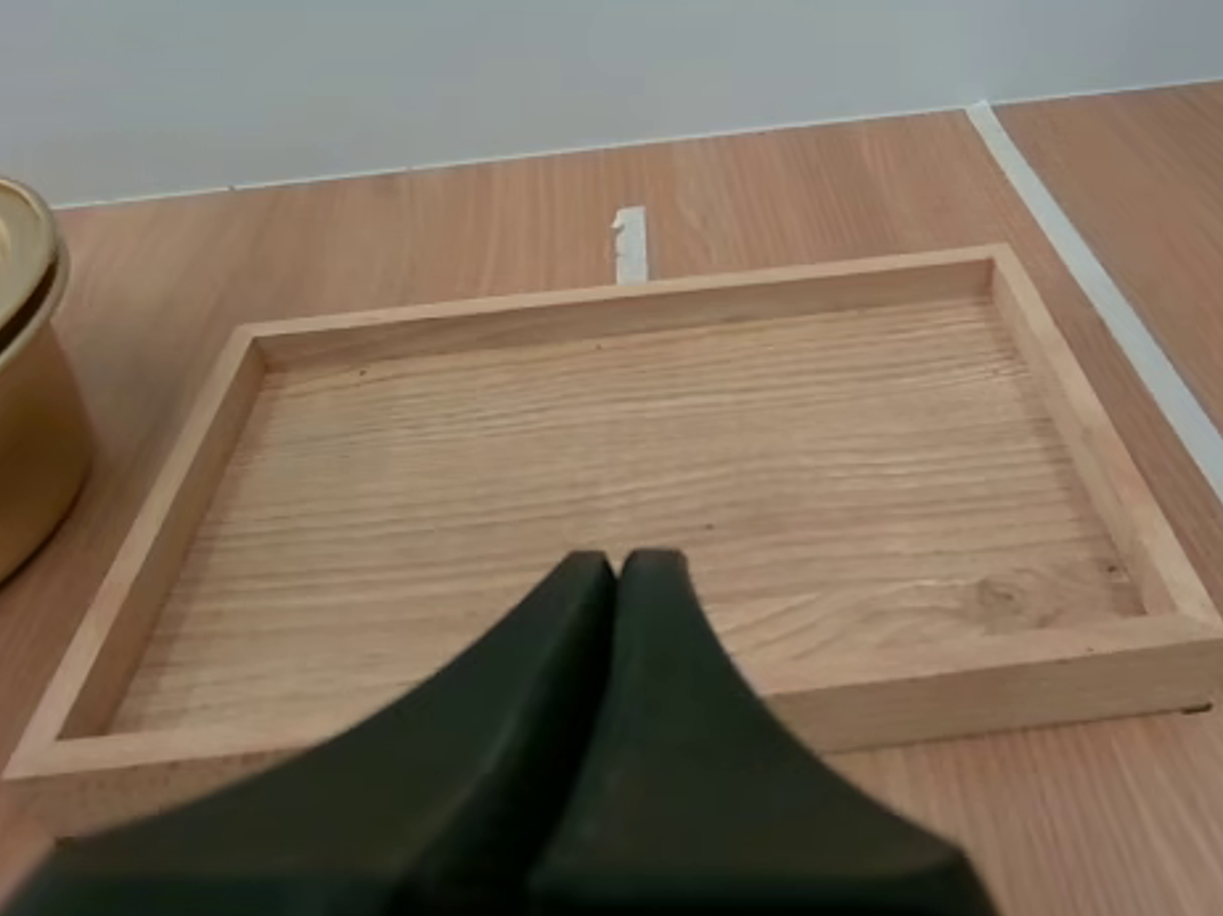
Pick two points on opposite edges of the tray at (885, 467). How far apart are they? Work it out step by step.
Real size ≈ 25.9 cm
Edge pixels: (102, 585), (1137, 473)
Size in pixels = √((1137 - 102)² + (585 - 473)²) = 1041 px
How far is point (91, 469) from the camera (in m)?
0.32
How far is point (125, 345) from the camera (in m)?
0.38
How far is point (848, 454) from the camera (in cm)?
29.2
